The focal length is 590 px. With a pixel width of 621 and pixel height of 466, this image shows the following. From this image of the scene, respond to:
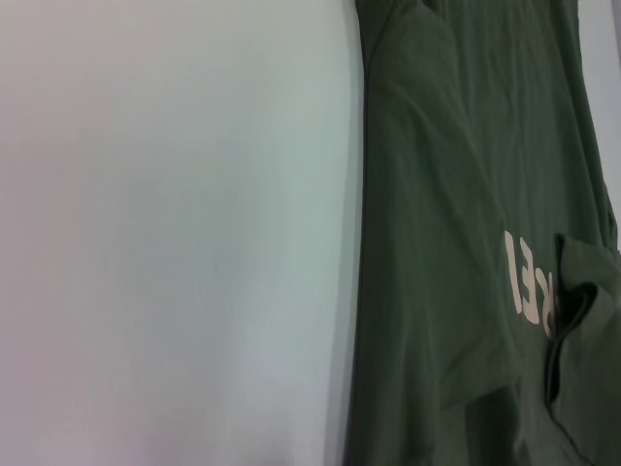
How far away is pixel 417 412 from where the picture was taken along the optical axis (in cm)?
21.5

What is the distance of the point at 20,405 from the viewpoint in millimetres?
119

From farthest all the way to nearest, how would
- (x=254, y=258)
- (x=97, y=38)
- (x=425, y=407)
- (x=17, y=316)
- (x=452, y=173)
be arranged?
(x=452, y=173) → (x=425, y=407) → (x=254, y=258) → (x=97, y=38) → (x=17, y=316)

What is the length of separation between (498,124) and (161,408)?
0.313 metres

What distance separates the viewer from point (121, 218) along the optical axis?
14.5cm

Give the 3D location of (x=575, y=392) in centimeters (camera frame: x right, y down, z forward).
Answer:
(18.7, 10.8, 41.2)

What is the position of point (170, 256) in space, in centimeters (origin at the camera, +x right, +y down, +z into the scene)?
(-3.5, 0.5, 15.5)

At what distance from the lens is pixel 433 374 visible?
22.8 centimetres

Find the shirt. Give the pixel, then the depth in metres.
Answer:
(456,194), 0.277 metres

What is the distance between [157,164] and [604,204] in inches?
18.98

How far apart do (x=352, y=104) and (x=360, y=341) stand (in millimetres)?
98

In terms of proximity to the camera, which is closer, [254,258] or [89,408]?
[89,408]

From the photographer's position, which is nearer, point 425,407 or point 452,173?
point 425,407

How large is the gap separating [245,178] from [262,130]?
0.066ft

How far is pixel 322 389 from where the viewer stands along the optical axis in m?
0.196

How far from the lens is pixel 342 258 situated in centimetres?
21.9

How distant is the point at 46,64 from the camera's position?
136mm

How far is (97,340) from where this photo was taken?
13.4 centimetres
